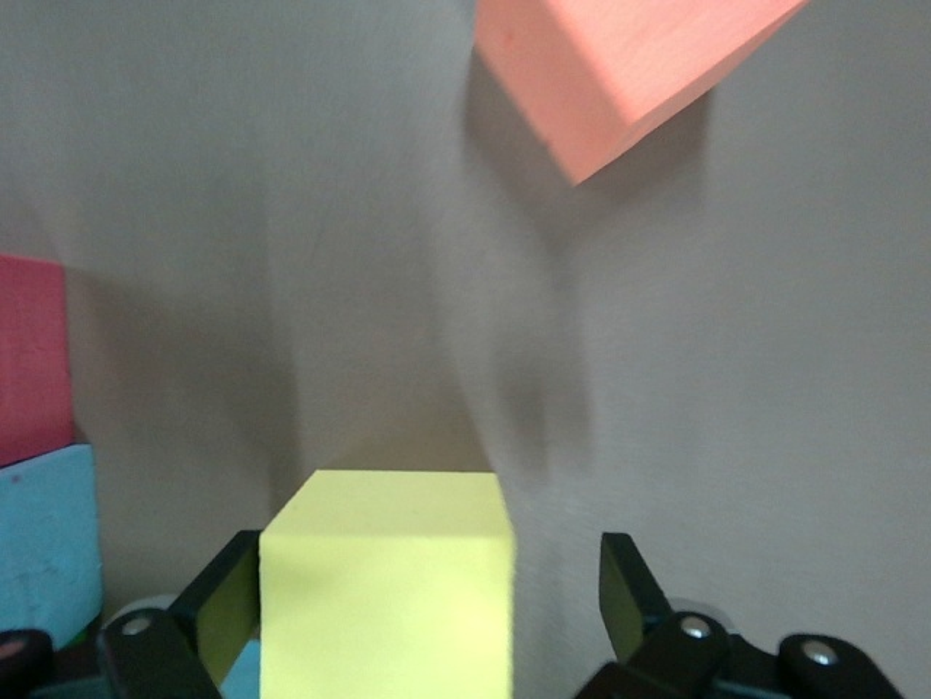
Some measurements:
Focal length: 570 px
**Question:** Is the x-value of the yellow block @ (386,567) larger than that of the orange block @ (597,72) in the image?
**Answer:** No

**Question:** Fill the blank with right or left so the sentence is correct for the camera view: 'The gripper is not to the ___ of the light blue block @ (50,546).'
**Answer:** Left

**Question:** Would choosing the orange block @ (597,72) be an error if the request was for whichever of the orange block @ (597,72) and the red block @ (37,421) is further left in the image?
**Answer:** Yes

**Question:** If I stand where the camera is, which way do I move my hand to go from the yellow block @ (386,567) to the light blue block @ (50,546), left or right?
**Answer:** Left

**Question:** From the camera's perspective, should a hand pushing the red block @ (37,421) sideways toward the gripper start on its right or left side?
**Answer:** Left

